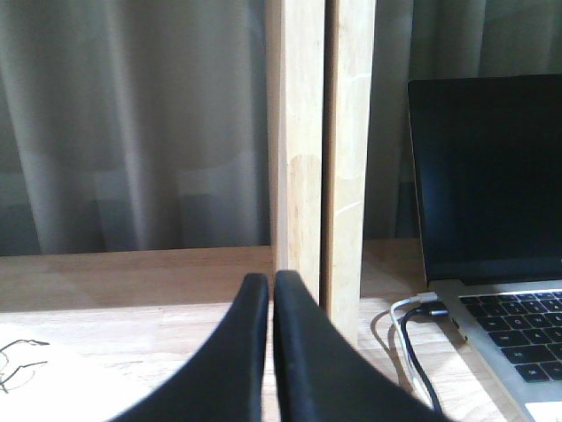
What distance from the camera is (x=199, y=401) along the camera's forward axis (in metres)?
0.064

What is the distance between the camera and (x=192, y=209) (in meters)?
0.617

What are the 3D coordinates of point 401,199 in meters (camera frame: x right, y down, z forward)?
(0.165, -0.017, 0.609)

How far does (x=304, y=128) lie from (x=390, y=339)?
0.825 ft

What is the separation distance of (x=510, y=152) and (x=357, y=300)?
31.2 centimetres

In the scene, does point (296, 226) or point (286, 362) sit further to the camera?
point (296, 226)

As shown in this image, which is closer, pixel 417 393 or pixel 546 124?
pixel 417 393

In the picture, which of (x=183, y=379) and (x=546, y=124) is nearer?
(x=183, y=379)

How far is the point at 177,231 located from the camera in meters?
0.624

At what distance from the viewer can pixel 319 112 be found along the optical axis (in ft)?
0.705

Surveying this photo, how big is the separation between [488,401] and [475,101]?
0.975 feet

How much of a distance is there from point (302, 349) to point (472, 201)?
434mm

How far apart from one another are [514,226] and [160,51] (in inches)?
17.82

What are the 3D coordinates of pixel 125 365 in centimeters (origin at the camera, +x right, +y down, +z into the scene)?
(-12.9, 12.8, 37.0)

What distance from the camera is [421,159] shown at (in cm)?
46.8

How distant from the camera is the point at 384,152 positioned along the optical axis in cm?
58.7

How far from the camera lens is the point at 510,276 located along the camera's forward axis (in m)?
0.465

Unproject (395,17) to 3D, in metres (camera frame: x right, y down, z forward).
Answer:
(0.141, -0.239, 0.539)

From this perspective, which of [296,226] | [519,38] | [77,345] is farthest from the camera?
[519,38]

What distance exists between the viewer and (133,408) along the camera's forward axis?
0.208 feet

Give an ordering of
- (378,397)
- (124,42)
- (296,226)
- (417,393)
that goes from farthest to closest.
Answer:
1. (124,42)
2. (417,393)
3. (296,226)
4. (378,397)

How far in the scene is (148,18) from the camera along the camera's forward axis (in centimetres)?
52.3

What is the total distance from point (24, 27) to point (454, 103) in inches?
19.75
